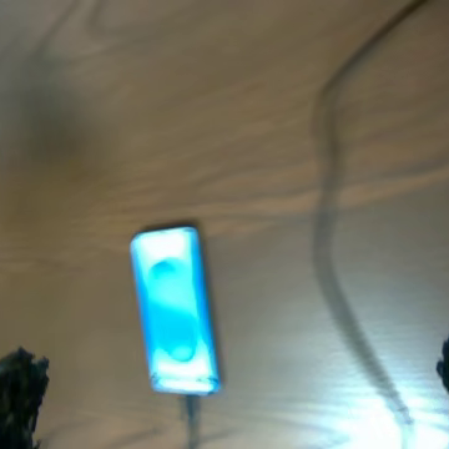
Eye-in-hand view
what depth is the phone at [166, 248] at -> 0.391 m
Next: overall length of the phone at [166, 248]. -> 0.161 m
